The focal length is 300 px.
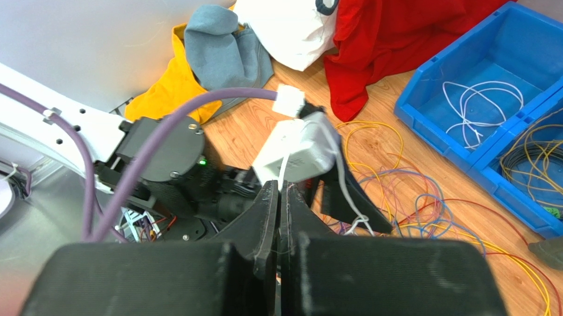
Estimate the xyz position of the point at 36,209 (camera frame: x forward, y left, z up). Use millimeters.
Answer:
(626, 519, -109)

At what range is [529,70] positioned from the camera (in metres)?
0.51

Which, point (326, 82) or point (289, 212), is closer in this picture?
point (289, 212)

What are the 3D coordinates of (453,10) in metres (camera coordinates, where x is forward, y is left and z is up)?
(0.486, -0.281, 0.242)

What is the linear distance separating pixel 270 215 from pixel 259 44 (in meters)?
0.61

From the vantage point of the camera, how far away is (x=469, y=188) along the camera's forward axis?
1.551 ft

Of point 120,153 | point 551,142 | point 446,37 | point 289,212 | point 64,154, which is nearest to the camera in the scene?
point 289,212

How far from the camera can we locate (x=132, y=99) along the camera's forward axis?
711mm

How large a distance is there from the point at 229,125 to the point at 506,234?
1.661 feet

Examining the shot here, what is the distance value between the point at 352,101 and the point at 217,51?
0.28m

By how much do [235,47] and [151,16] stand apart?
0.658ft

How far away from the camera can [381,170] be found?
1.689ft

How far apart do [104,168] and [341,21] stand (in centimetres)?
36.3

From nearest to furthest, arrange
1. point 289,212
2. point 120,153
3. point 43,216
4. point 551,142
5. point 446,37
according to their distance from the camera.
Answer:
point 289,212
point 120,153
point 551,142
point 446,37
point 43,216

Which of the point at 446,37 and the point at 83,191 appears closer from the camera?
the point at 446,37

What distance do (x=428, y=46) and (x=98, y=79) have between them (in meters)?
0.68

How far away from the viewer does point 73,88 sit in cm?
62.1

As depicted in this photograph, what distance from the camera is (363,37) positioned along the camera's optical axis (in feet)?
1.55

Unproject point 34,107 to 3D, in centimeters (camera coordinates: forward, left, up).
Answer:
(25.3, 21.2, 4.3)

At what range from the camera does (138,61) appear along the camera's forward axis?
661mm

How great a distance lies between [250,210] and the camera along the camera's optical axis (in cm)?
10.2

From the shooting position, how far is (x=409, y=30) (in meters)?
0.53

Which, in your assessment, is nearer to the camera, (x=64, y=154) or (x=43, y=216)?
(x=64, y=154)
